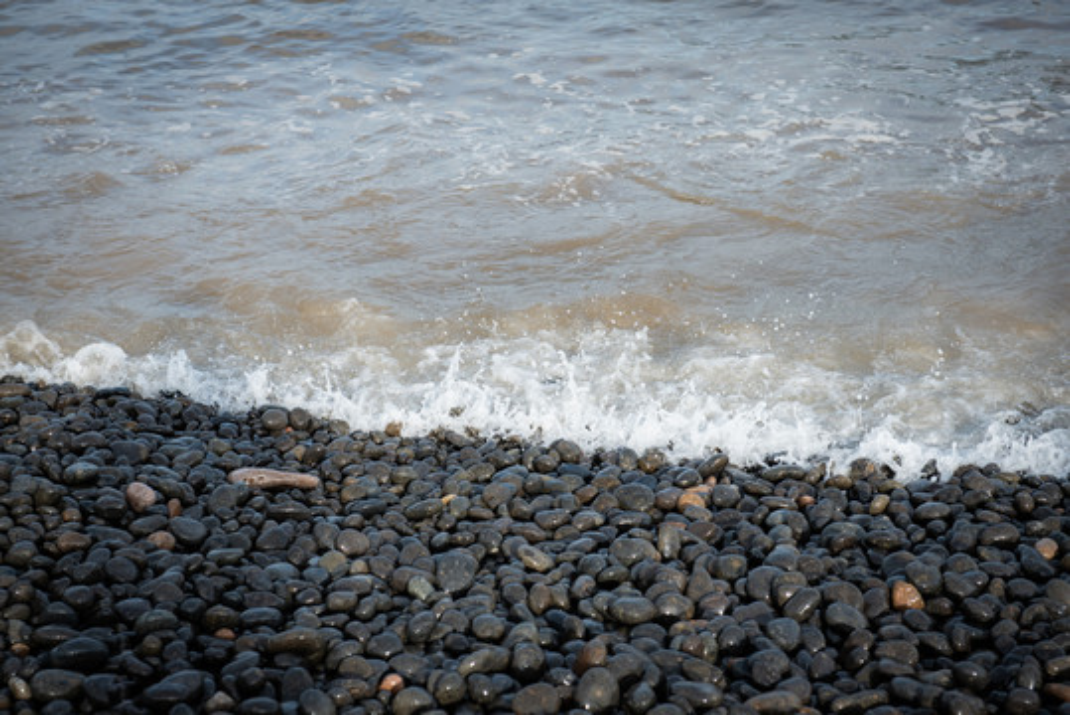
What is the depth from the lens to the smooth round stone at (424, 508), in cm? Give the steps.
Opposite edges: (404, 514), (445, 504)
True span parallel to the image plane: about 21.1 cm
Span in the image = sqrt((445 - 404)^2 + (514 - 504)^2) = 42 px
Focal length: about 880 px
Depth = focal length * true span / span in the image = 880 * 21.1 / 42 = 442.1 cm
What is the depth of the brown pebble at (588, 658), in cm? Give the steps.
Opposite edges: (572, 665), (608, 650)
True span parallel to the image plane: about 14.6 cm
Span in the image = sqrt((608 - 572)^2 + (665 - 650)^2) = 39 px
Depth = focal length * true span / span in the image = 880 * 14.6 / 39 = 329.4 cm
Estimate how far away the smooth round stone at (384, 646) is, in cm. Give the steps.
Opposite edges: (366, 646), (403, 646)
True span parallel to the image plane: about 14.9 cm
Span in the image = 403 - 366 = 37 px
Depth = focal length * true span / span in the image = 880 * 14.9 / 37 = 354.4 cm
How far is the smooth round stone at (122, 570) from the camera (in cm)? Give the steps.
Opposite edges: (104, 571), (139, 571)
True span parallel to the image plane: about 15.2 cm
Span in the image = 139 - 104 = 35 px
Depth = focal length * true span / span in the image = 880 * 15.2 / 35 = 382.2 cm
